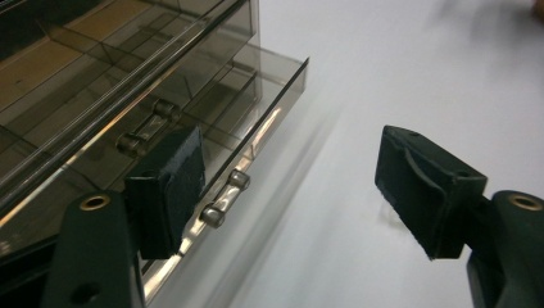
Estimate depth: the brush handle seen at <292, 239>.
Not in this picture.

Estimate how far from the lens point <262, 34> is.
324 mm.

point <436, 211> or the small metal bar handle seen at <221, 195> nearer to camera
Point <436, 211>.

